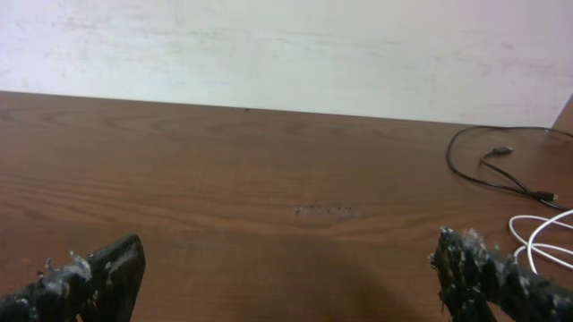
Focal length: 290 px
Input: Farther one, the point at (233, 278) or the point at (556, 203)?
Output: the point at (556, 203)
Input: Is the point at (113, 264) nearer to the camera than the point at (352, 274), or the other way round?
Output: the point at (113, 264)
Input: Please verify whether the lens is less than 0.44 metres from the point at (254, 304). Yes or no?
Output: yes
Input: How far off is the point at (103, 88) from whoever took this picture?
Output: 0.598 metres
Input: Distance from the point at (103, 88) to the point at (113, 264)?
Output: 0.641 metres
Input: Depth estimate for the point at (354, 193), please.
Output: 0.391 metres
